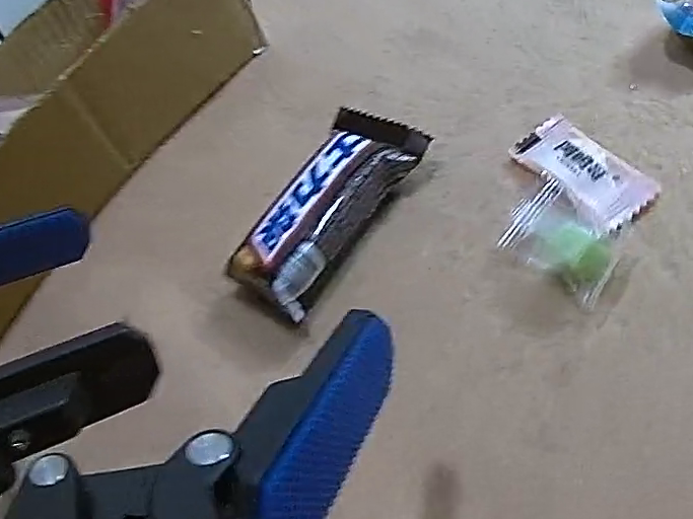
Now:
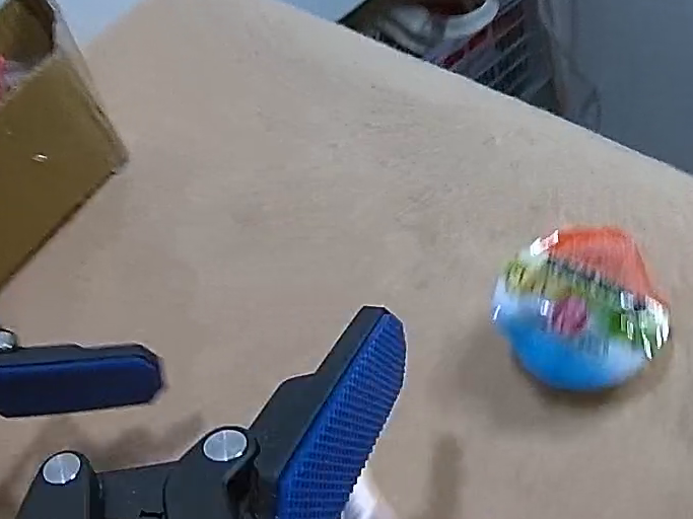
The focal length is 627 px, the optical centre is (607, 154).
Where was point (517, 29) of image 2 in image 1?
hidden
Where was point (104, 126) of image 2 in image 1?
[249, 10]
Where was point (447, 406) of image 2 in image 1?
[630, 87]
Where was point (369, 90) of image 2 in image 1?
out of view
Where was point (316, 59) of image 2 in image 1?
out of view
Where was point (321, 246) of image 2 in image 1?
[491, 35]
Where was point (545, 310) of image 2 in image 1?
[690, 4]
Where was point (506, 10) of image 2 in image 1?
out of view
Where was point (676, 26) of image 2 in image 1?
out of view
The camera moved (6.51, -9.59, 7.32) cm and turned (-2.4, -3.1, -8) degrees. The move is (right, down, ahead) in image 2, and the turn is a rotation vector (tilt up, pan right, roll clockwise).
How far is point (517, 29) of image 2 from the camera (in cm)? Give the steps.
In image 1: hidden, so can't triangulate
Depth ≈ 79.5 cm
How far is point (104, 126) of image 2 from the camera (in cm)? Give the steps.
In image 1: (249, 10)
Lens distortion: too large to triangulate
Depth ≈ 20.6 cm
